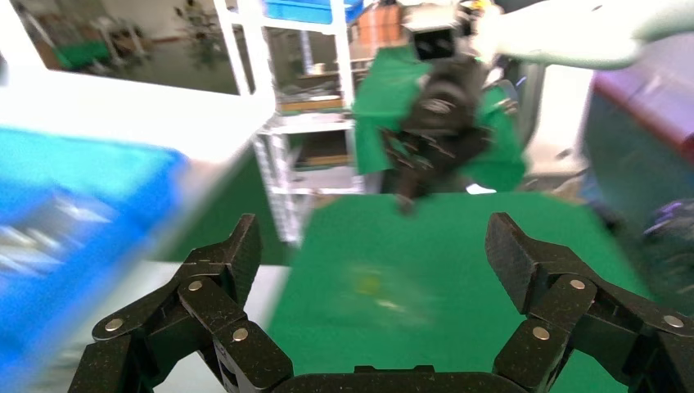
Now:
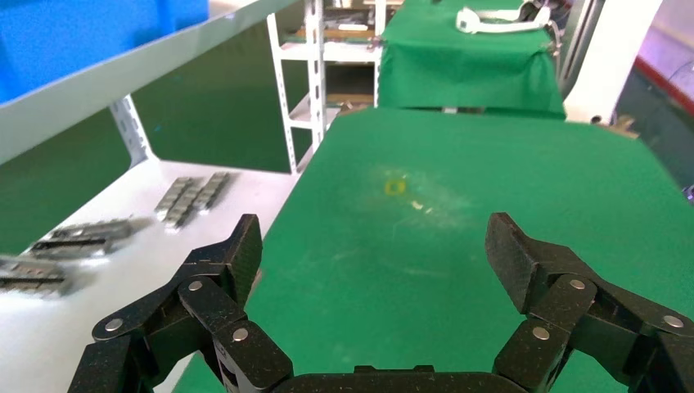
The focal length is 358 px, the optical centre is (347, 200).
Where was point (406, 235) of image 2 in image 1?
[380, 335]
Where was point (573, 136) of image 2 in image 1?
[525, 206]
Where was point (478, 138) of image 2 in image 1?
[441, 220]
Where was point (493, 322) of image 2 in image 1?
out of view
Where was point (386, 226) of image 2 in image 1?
[362, 327]
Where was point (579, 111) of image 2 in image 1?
[546, 148]
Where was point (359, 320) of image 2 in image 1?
out of view
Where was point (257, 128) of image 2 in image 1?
[244, 192]
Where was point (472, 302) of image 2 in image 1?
out of view
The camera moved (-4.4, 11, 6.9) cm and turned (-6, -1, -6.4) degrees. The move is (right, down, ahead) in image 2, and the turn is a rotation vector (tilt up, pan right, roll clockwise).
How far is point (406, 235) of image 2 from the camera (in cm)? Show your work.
Same point in image 1: (380, 335)
Lens distortion: small
With the camera's turn undone = (380, 335) rotated by (6, 1, 6.4) degrees = (372, 297)
Shift in y = 297 - 235 = 62 px
Pixels from centre = 297 - 200 = 97 px
Depth = (focal length × move down - pixels from centre × move ahead) / shift = (358 × 11 - 97 × 6.9) / 62 = (3938 - 669.3) / 62 = 3268.7 / 62 = 52.7 cm
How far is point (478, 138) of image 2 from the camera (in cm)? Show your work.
Same point in image 1: (441, 220)
Lens distortion: small
With the camera's turn undone = (441, 220) rotated by (6, 1, 6.4) degrees = (447, 193)
Shift in y = 193 - 138 = 55 px
Pixels from centre = 193 - 200 = -7 px
Depth = (focal length × move down - pixels from centre × move ahead) / shift = (358 × 11 - (-7) × 6.9) / 55 = (3938 - (-48.3)) / 55 = 3986.3 / 55 = 72.5 cm
